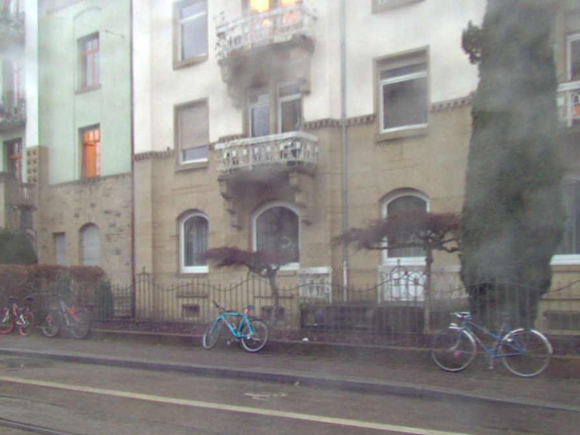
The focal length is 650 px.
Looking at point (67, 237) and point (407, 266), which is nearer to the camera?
point (407, 266)

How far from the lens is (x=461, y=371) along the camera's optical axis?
1046 cm

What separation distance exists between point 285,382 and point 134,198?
1451 centimetres

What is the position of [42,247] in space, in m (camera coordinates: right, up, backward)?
(-9.90, -1.14, -25.31)

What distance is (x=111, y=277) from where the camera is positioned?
77.3 ft

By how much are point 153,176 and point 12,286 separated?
641 centimetres

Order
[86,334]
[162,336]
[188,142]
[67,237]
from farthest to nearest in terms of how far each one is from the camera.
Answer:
[67,237] > [188,142] > [86,334] > [162,336]

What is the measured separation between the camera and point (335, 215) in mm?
18822

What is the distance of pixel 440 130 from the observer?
693 inches

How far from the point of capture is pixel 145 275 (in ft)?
73.5

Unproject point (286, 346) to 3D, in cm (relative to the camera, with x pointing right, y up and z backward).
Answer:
(-7, -239, -1237)

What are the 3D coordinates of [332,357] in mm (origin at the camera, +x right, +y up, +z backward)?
(757, -2466, -11859)

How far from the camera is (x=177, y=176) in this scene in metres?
22.2

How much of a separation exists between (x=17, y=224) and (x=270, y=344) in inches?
626

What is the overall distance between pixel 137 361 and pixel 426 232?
6.12 meters

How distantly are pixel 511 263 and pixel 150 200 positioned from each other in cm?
1441

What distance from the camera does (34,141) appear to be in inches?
1009

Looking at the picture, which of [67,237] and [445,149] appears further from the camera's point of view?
[67,237]

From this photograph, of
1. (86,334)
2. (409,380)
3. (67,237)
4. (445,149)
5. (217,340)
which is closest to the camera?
(409,380)

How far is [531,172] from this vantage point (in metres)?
11.0

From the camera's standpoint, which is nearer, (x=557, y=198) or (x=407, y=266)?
(x=557, y=198)

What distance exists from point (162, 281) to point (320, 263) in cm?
643

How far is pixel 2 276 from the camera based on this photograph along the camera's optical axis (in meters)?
18.1
